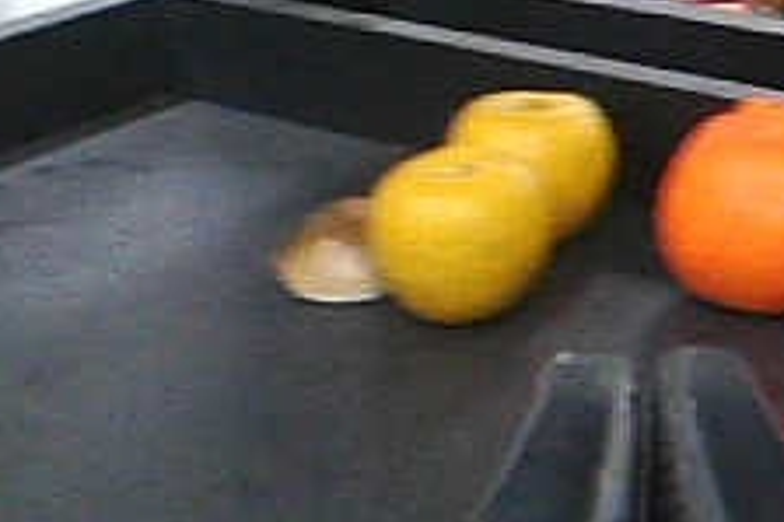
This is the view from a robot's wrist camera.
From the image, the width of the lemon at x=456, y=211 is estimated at 7.9cm.
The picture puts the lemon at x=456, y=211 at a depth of 75.0cm.
